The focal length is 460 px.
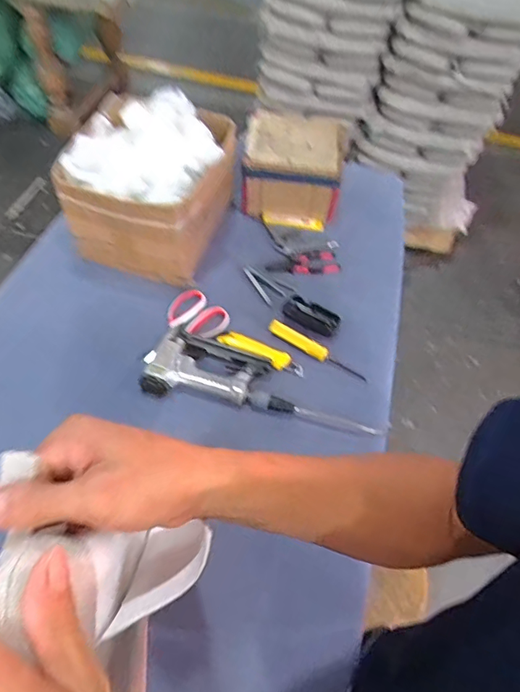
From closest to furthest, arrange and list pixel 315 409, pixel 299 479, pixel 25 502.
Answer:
pixel 25 502
pixel 299 479
pixel 315 409

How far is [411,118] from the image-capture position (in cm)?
163.4

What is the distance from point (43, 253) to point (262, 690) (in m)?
0.910

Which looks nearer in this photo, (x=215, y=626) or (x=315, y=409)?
(x=215, y=626)

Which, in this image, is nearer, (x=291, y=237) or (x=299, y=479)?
(x=299, y=479)

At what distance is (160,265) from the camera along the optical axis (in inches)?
34.12

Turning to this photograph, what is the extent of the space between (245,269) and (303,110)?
1187 millimetres

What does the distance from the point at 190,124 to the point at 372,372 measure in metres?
0.561

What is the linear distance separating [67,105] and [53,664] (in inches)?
109.34

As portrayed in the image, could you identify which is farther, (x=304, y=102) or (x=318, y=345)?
(x=304, y=102)

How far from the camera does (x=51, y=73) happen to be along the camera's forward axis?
232.0cm

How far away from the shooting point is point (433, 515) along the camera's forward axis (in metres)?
0.347

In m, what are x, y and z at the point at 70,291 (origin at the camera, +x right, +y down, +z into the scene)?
(-0.368, -0.106, 0.894)

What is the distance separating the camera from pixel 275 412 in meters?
0.762

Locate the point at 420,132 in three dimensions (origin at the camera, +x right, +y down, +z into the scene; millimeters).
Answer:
(582, -775, 1670)

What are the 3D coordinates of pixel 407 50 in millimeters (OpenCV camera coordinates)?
(487, -978, 1520)

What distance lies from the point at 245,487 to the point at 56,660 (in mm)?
123

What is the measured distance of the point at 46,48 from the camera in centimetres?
222.6

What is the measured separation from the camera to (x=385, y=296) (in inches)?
36.07

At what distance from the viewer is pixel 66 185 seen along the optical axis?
0.785 m

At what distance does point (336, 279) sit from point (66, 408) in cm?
57.9

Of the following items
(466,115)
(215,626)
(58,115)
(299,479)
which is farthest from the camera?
(58,115)

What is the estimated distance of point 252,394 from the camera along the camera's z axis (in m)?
0.767
